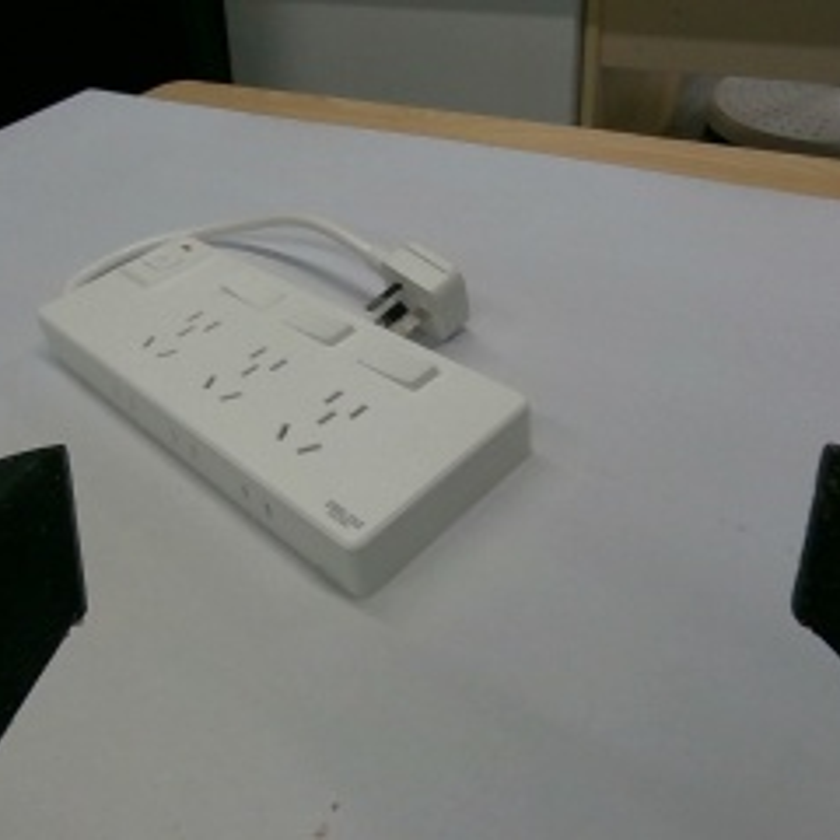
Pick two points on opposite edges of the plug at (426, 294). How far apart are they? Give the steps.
Real span ≈ 3.4 cm
Edges: (389, 284), (467, 305)
Span in pixels = √((467 - 389)² + (305 - 284)²) = 81 px
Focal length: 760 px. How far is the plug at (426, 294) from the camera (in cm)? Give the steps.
Distance from the camera = focal length × real span / span in pixels = 760 × 3.4 / 81 = 31.9 cm
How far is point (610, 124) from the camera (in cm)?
159.4
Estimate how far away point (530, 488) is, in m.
0.260
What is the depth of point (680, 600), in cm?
22.0
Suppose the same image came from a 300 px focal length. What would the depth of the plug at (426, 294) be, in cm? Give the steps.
Distance from the camera = focal length × real span / span in pixels = 300 × 3.4 / 81 = 12.6 cm
